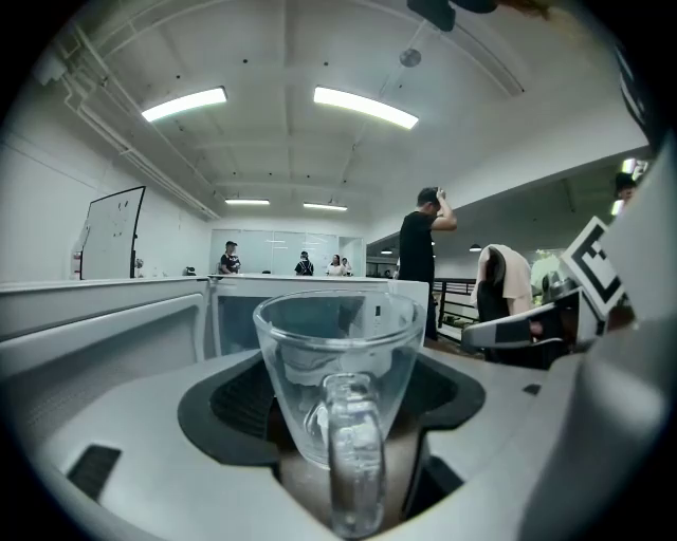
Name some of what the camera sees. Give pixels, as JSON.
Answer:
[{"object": "cup", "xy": [339, 386]}]

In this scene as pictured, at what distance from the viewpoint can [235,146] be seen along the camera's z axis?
265.0 cm

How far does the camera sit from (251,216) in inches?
187.26

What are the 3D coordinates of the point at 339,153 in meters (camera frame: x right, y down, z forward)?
(0.016, -2.732, 3.234)

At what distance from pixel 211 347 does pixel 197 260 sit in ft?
17.693

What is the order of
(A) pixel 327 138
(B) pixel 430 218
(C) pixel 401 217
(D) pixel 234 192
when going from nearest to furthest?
(B) pixel 430 218
(A) pixel 327 138
(C) pixel 401 217
(D) pixel 234 192

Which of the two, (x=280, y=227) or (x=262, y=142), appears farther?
(x=280, y=227)

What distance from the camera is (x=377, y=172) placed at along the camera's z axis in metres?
3.856

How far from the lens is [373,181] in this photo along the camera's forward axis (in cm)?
427.5

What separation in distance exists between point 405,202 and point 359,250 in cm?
259.9

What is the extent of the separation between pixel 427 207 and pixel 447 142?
2.395 m

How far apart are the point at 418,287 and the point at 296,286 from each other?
0.250m

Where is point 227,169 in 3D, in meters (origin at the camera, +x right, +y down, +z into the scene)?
(-2.994, -2.754, 3.399)

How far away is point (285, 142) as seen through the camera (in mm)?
2789

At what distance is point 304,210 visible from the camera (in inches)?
206.14

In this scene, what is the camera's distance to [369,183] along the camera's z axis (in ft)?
14.427

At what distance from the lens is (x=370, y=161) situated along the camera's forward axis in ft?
11.214

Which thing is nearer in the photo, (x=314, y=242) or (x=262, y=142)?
(x=262, y=142)
